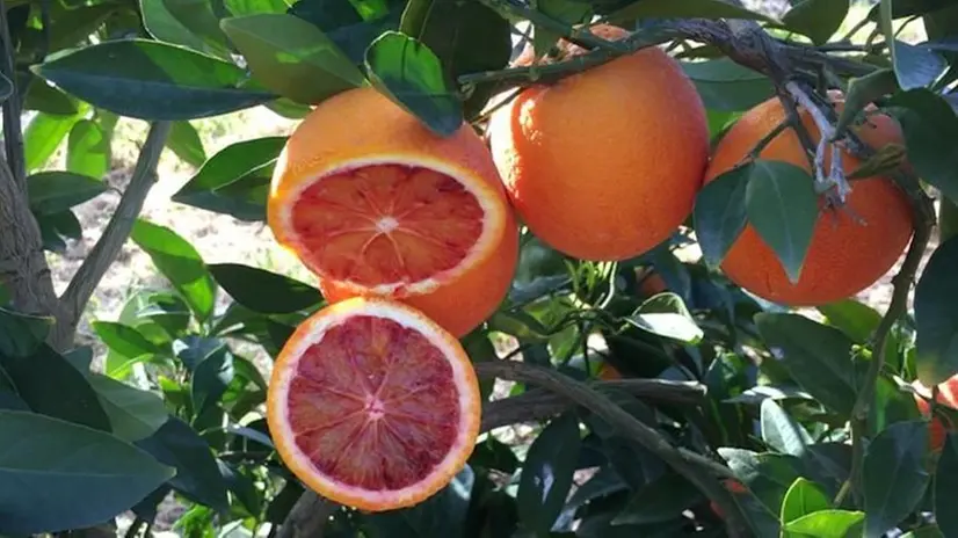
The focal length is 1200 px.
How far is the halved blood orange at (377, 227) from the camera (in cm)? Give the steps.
Edge pixels: (272, 173), (518, 255)
Physical span ≈ 11.3 cm
Apparent span = √((518 - 272)² + (255 - 173)²) = 259 px
Distance = focal length × physical span / apparent span = 1200 × 11.3 / 259 = 52.4 cm
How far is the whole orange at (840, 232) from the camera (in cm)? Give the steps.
Edge pixels: (706, 183), (893, 183)
Physical span ≈ 8.0 cm
Apparent span = 893 - 706 = 187 px
Distance = focal length × physical span / apparent span = 1200 × 8.0 / 187 = 51.3 cm
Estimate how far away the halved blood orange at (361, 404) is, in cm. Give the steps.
Edge pixels: (373, 297), (373, 512)
Physical span ≈ 10.5 cm
Apparent span = 512 - 297 = 215 px
Distance = focal length × physical span / apparent span = 1200 × 10.5 / 215 = 58.6 cm
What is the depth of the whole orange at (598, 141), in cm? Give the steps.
Edge pixels: (499, 176), (705, 108)
Physical span ≈ 9.2 cm
Apparent span = √((705 - 499)² + (176 - 108)²) = 217 px
Distance = focal length × physical span / apparent span = 1200 × 9.2 / 217 = 50.9 cm
